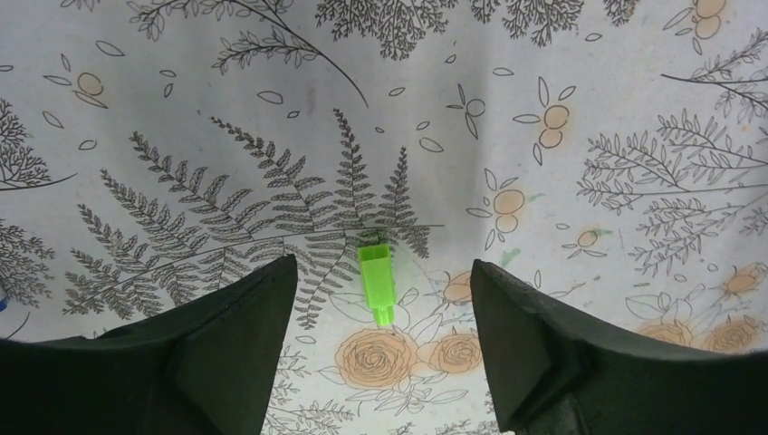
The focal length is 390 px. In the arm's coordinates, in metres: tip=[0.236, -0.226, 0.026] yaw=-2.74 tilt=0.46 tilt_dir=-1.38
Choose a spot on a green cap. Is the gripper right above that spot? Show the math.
Green cap: at (374, 256)
Where the gripper would land: (378, 263)
Offset right in the picture: about -0.001 m
Offset up in the picture: about 0.002 m
Picture right, in the arm's axes = (cos(yaw), sin(yaw)) = (cos(-2.74), sin(-2.74)) = (-0.920, -0.391)
Picture up, in the arm's axes = (-sin(yaw), cos(yaw)) = (0.391, -0.920)
Move = offset right * picture right + offset up * picture up = -0.001 * (-0.920, -0.391) + 0.002 * (0.391, -0.920) = (0.002, -0.001) m
New position = tip + move = (0.236, -0.226) + (0.002, -0.001) = (0.238, -0.227) m
Distance to move = sqrt(0.002^2 + (-0.001)^2) = 0.002 m
Lined up (within 0.02 m)? 0.002 < 0.02, so yes
